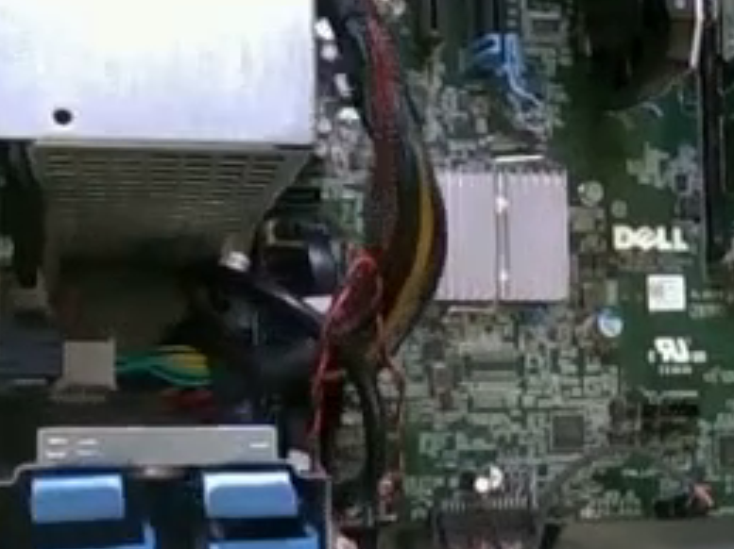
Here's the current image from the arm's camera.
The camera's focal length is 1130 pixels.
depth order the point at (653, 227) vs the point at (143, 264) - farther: the point at (653, 227)
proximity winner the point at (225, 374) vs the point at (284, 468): the point at (284, 468)
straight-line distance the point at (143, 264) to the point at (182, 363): 6 cm
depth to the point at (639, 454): 37 cm
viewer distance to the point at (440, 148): 36 cm
